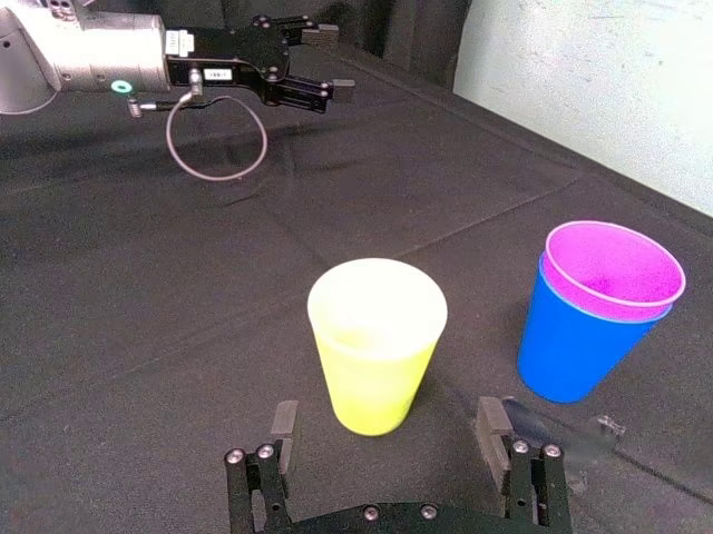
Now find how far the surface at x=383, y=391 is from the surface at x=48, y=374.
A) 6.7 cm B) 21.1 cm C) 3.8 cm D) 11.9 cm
B
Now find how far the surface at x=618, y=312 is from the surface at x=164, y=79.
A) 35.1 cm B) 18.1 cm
A
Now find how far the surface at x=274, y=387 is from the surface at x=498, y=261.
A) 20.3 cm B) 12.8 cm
A
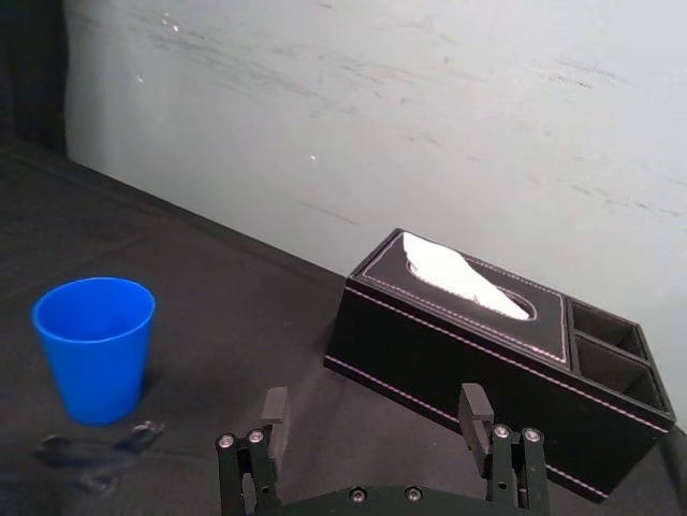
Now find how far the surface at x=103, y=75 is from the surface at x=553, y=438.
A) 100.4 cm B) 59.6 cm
A
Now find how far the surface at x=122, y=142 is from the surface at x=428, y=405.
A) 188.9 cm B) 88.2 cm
B
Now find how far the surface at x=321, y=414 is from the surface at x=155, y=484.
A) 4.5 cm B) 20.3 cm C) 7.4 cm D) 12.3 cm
D
